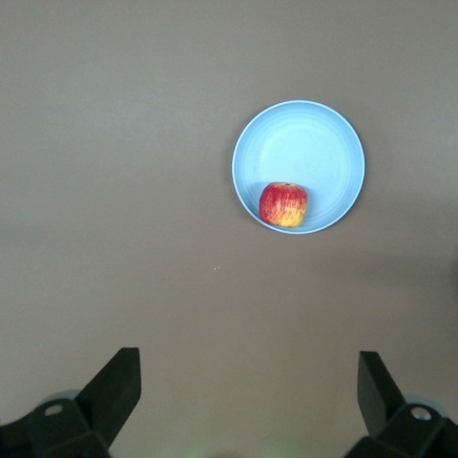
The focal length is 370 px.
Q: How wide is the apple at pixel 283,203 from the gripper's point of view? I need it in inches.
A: 2.8 inches
